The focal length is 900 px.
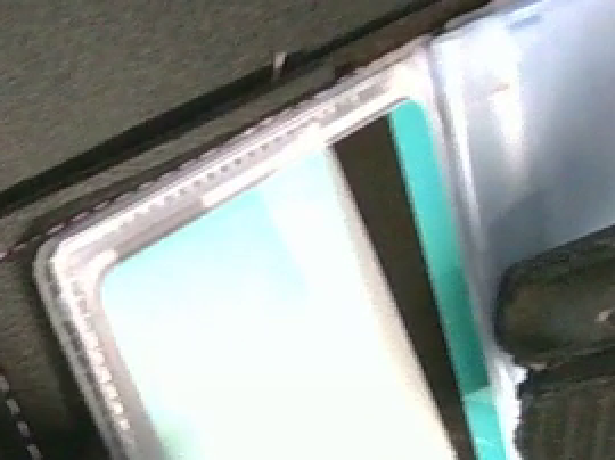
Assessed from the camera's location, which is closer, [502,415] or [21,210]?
[21,210]

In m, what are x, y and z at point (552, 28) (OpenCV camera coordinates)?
(0.034, -0.029, 0.134)

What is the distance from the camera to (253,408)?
10.7 cm

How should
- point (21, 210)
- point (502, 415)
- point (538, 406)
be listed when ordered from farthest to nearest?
1. point (502, 415)
2. point (538, 406)
3. point (21, 210)

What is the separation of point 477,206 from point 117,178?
55mm

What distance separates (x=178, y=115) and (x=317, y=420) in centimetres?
4.2

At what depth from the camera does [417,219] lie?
0.403 feet

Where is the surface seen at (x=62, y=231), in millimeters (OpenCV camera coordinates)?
(-26, 0, 93)

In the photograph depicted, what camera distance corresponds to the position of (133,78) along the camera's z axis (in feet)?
0.33

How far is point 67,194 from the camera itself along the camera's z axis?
0.10m

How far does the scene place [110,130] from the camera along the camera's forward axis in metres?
0.10

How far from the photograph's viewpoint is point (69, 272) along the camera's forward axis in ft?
0.30

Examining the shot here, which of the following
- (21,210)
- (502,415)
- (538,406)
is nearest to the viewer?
(21,210)

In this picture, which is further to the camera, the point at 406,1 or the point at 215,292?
the point at 406,1

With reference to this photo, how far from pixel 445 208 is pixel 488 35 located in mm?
24

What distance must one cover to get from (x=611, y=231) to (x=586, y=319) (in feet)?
0.04

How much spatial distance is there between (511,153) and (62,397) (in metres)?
0.07

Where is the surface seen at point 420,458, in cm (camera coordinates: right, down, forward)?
(1.6, 3.2, 12.8)

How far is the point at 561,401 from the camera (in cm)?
11.7

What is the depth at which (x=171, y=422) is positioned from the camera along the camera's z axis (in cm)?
10.0

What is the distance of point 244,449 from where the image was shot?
107mm

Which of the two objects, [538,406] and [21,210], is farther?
[538,406]
